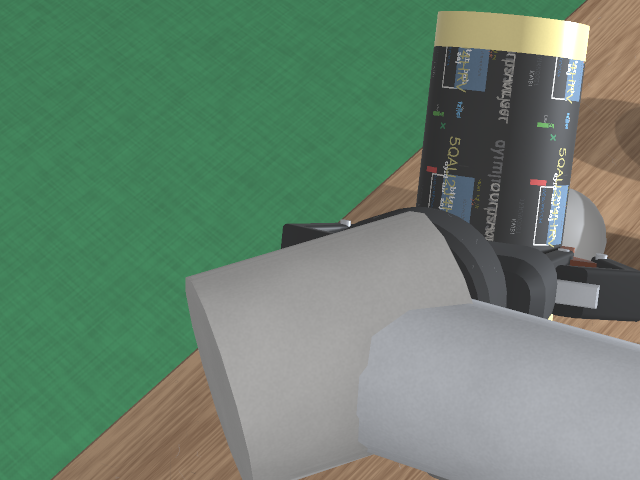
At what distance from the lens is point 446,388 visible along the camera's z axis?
11.58 inches

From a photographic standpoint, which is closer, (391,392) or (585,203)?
(391,392)

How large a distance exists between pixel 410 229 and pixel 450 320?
0.030 m

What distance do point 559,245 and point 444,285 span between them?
0.260 m

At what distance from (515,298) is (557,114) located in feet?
0.447

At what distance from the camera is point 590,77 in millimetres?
959

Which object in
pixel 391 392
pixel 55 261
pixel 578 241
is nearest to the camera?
pixel 391 392

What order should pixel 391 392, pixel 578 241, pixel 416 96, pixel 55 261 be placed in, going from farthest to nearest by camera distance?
pixel 416 96 → pixel 55 261 → pixel 578 241 → pixel 391 392

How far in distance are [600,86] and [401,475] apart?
0.348 metres

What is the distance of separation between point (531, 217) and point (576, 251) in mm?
278

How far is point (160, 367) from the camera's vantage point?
171.5cm

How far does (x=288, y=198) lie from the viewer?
6.136ft

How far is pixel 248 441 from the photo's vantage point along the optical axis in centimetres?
30.0

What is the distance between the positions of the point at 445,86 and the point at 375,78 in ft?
4.806

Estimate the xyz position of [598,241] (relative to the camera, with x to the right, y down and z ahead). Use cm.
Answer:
(17.7, 0.1, 81.6)

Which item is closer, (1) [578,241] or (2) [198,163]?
(1) [578,241]

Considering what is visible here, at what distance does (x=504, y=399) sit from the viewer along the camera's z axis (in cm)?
28.9

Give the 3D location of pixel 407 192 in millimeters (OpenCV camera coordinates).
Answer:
(61, -33, 899)

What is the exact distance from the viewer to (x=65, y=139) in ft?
6.315

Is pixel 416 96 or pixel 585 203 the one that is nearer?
pixel 585 203

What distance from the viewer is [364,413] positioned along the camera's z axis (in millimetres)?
304

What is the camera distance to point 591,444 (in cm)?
27.9

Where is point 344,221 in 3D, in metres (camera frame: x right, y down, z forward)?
(0.010, -0.008, 0.537)
